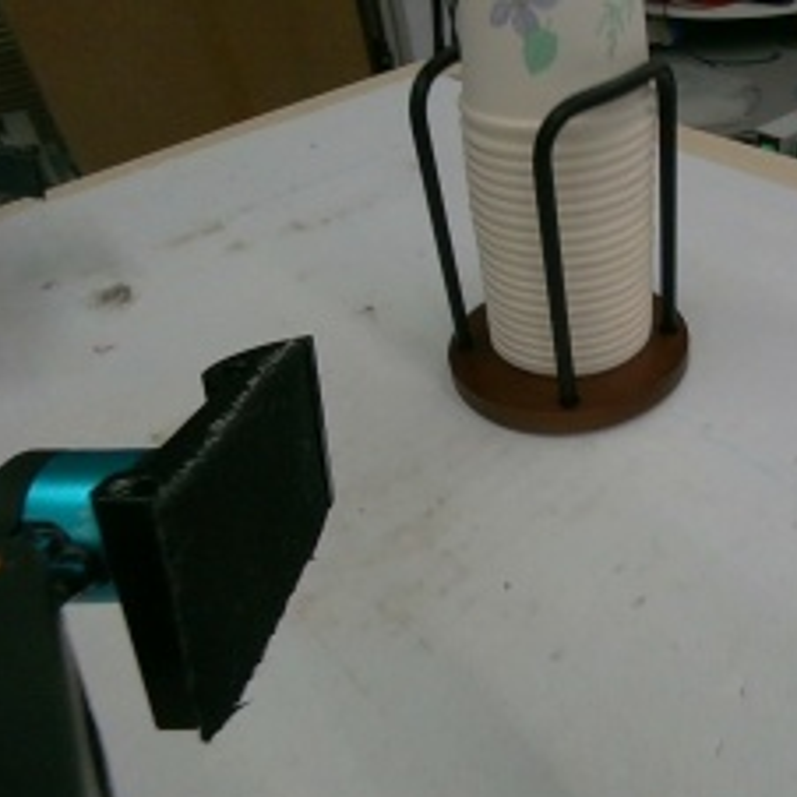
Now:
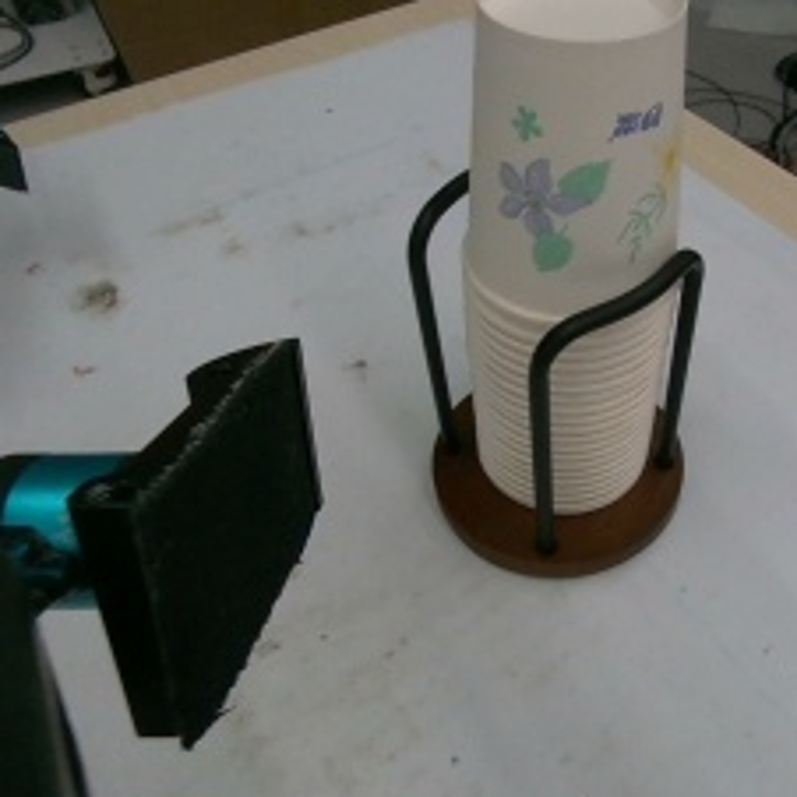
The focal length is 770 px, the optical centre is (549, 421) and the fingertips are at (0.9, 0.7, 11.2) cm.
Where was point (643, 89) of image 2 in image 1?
out of view
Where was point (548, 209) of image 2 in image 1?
[532, 6]
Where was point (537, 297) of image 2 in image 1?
[531, 104]
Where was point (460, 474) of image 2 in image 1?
[476, 362]
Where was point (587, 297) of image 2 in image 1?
[576, 96]
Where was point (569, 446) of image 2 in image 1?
[578, 281]
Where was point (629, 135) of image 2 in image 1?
out of view
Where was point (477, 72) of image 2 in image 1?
out of view
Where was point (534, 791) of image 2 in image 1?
[591, 598]
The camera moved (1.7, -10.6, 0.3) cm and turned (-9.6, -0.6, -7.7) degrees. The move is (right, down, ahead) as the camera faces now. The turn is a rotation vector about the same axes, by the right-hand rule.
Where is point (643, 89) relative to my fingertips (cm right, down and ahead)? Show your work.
Match in image 1: out of view, so can't triangulate
Estimated depth ≈ 18.5 cm
Right of the camera = (x − centre x) × depth ÷ focal length = (643 − 549) × 18.5 ÷ 770 = 2.3 cm
Down from the camera = (y − centre y) × depth ÷ focal length = (89 − 421) × 18.5 ÷ 770 = -8.0 cm
From the fingertips = (right, down, depth) − fingertips = (2.3, -8.0, 18.5) − (0.9, 0.7, 11.2) = (1.4, -8.7, 7.3) cm
Between the fingers? no
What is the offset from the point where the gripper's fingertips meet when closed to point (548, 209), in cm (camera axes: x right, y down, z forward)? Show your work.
Match in image 1: (532, 6)
Lens distortion: small
Without the rotation = (532, 6) rotated by (9.6, 0.6, 7.7) degrees = (610, -176)
Shift in y = -176 − 209 = -385 px
Pixels from centre = -176 − 421 = -597 px
Depth = (focal length × move down − pixels from centre × move ahead) ÷ shift = (770 × (-10.6) − (-597) × 0.3) ÷ (-385) = (-8162 − (-179.1)) ÷ (-385) = -7982.9 ÷ (-385) = 20.7 cm
Right of the camera = (x − centre x) × depth ÷ focal length = (548 − 549) × 20.7 ÷ 770 = 0.0 cm
Down from the camera = (y − centre y) × depth ÷ focal length = (209 − 421) × 20.7 ÷ 770 = -5.7 cm
From the fingertips = (right, down, depth) − fingertips = (0.0, -5.7, 20.7) − (0.9, 0.7, 11.2) = (-0.9, -6.4, 9.5) cm
Between the fingers? no
